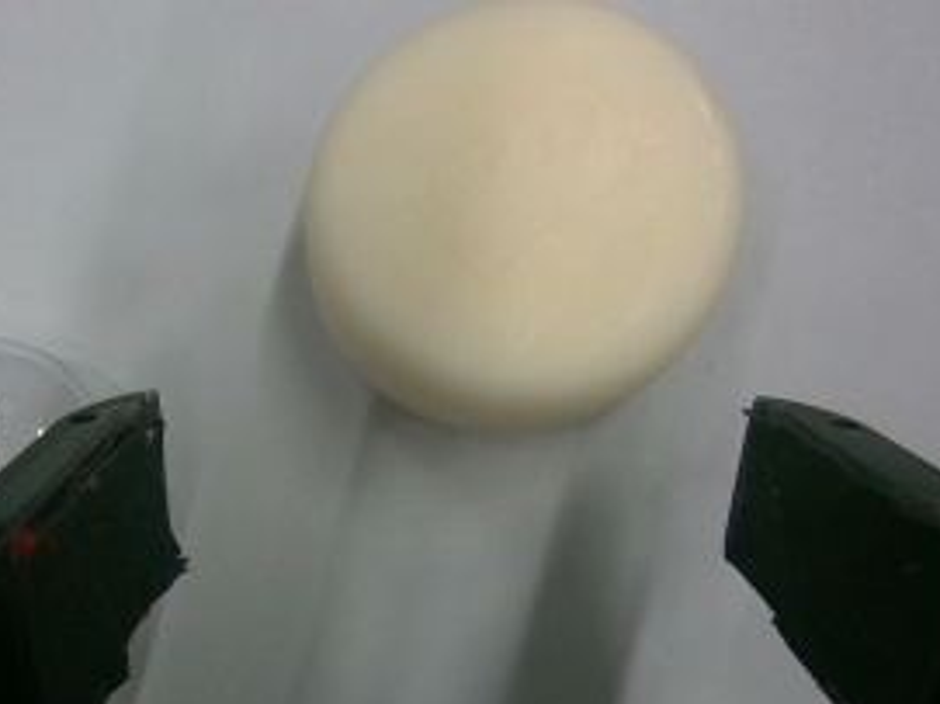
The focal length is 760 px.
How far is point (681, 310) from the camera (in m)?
0.104
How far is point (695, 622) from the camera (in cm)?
13.3
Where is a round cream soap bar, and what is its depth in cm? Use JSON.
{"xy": [525, 206], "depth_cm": 10.6}
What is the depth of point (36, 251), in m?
0.156
